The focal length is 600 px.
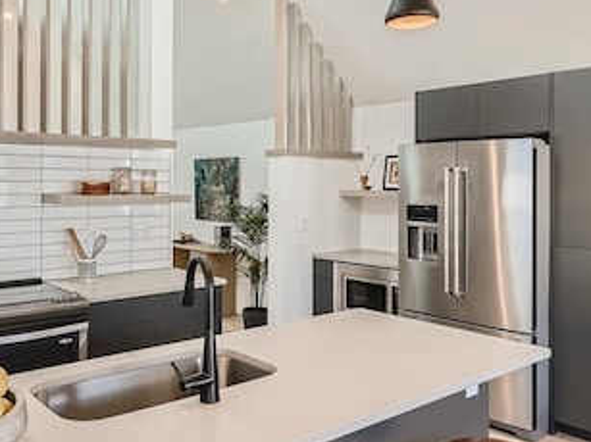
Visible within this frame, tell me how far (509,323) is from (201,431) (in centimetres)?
288

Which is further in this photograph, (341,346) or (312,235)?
(312,235)

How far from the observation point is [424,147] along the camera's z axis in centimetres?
419

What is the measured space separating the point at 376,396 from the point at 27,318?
1800mm

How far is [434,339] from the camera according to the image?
93.3 inches

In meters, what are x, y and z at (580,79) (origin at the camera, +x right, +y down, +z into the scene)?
(1.69, -0.86, 3.73)

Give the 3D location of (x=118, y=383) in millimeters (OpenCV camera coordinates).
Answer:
(-571, 517, 1891)

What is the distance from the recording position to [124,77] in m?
3.79

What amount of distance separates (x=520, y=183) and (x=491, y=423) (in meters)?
1.54

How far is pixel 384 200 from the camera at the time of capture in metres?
5.46

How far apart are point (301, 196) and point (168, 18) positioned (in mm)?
1908

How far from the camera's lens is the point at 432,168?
417cm

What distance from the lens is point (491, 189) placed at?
152 inches

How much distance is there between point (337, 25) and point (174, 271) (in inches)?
93.8

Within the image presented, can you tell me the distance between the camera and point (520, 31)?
400 centimetres

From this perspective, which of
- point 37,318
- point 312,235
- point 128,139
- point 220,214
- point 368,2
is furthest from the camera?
point 220,214

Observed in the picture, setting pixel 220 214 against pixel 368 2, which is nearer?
pixel 368 2

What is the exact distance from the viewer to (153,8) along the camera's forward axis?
3.75 meters

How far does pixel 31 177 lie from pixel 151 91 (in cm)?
96

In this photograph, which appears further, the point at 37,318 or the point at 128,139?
the point at 128,139

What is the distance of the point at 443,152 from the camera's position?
4083 mm

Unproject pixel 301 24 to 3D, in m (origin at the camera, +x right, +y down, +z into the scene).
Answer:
(0.04, -1.68, 4.97)

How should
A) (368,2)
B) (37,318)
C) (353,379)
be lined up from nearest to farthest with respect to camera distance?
(353,379) < (37,318) < (368,2)
